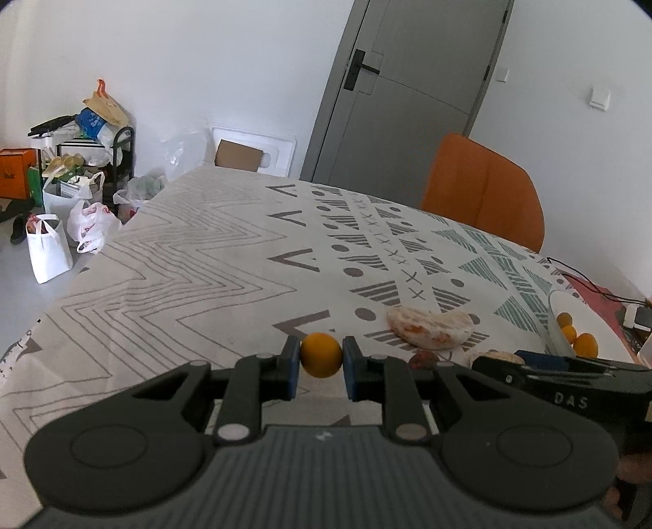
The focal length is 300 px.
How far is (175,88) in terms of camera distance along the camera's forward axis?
122.4 centimetres

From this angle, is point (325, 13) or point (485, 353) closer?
point (485, 353)

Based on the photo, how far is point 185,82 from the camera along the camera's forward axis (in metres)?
1.218

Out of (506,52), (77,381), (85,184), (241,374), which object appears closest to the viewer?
(241,374)

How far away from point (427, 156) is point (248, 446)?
1801 millimetres

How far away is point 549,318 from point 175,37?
5.871ft

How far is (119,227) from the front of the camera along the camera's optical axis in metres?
1.093

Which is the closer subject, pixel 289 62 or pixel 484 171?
pixel 484 171

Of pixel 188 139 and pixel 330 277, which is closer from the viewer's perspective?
pixel 330 277

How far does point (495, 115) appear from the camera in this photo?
1.291 metres

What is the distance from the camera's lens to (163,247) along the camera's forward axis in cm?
23.1

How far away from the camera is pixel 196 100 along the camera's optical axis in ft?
4.220

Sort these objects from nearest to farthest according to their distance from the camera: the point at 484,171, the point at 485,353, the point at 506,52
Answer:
the point at 485,353, the point at 484,171, the point at 506,52

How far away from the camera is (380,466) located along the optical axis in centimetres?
4.9

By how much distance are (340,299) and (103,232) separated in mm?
1256

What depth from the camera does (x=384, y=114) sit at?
4.718ft

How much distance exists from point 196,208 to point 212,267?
10.6 cm

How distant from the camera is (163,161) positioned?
4.337 feet

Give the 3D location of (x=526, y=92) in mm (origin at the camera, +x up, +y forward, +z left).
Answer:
(893, 1052, -1002)

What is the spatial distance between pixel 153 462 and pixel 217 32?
168.7cm

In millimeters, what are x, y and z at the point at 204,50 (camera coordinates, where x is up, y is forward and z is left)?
(1116, 1133, 601)

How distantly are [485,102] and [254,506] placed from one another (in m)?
1.927

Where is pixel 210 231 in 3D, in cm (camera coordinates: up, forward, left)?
(3.8, 27.1, 10.7)
